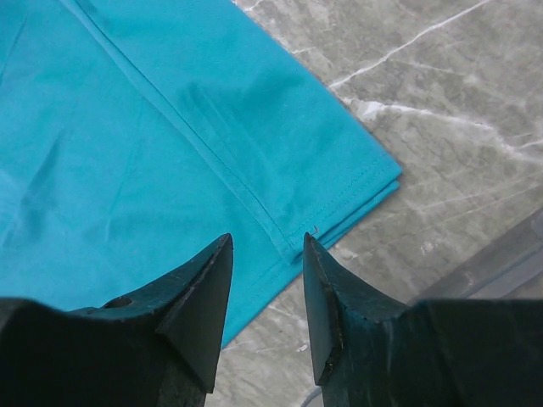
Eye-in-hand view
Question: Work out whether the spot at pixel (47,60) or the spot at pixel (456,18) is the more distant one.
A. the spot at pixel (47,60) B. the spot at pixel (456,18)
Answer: A.

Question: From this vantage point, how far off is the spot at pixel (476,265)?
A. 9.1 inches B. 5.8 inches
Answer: A.

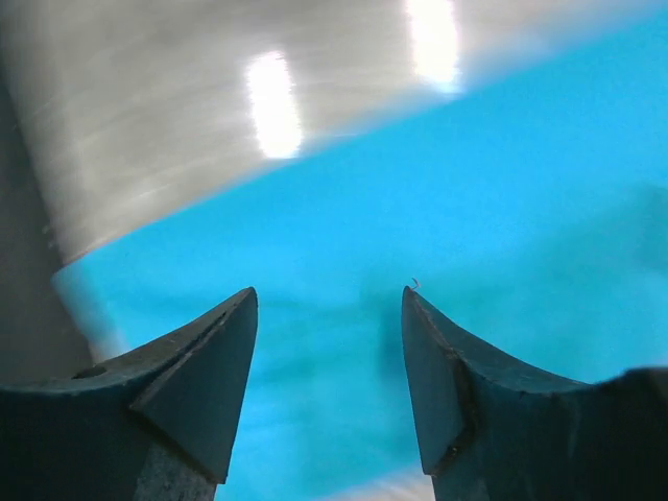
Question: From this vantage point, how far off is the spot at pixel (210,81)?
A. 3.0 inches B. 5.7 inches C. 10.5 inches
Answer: C.

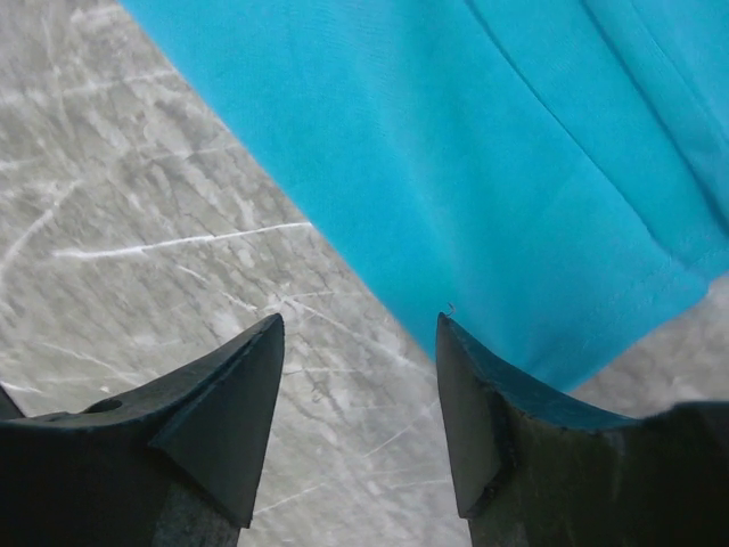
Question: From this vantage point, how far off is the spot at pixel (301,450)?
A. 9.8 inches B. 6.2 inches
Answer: A.

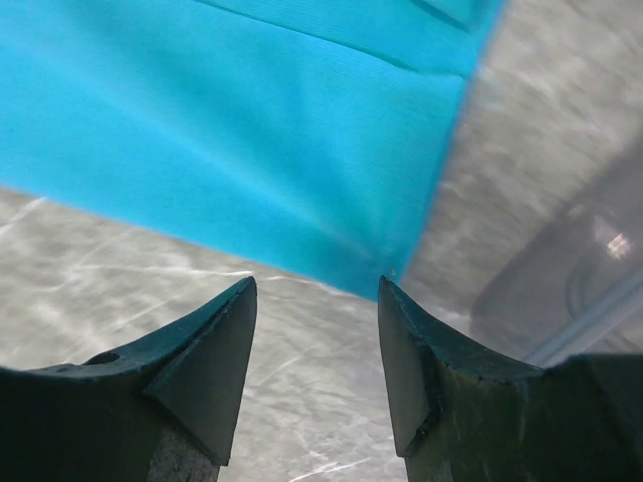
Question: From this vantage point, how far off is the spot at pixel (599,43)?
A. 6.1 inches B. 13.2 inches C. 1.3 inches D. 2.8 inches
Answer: A.

